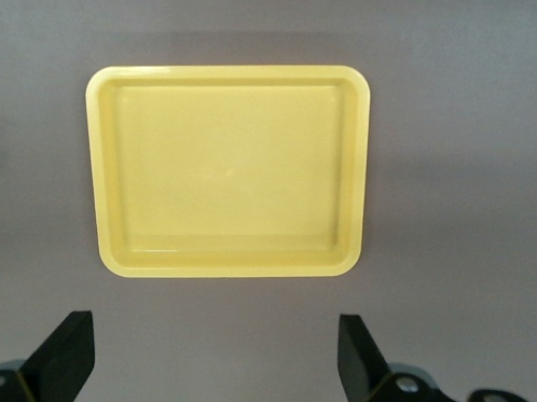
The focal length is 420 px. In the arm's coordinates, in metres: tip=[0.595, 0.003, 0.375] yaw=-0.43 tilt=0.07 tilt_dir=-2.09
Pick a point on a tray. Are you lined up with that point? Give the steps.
Tray: at (230, 167)
Going straight down, the gripper lands at: (238, 163)
Gap right in the image ≈ -0.011 m
Gap up in the image ≈ -0.005 m
Image right, in the arm's axes = (cos(yaw), sin(yaw)) = (cos(-0.43), sin(-0.43)) = (0.909, -0.417)
Image up, in the arm's axes = (-sin(yaw), cos(yaw)) = (0.417, 0.909)
Move = gap right × image right + gap up × image up = -0.011 × (0.909, -0.417) + (-0.005) × (0.417, 0.909) = (-0.012, 0.000) m
Target = tip + move = (0.595, 0.003) + (-0.012, 0.000) = (0.583, 0.003) m
Distance to move = √((-0.012)² + 0.000²) = 0.012 m
Lined up (within 0.02 m)? 0.012 < 0.02, so yes
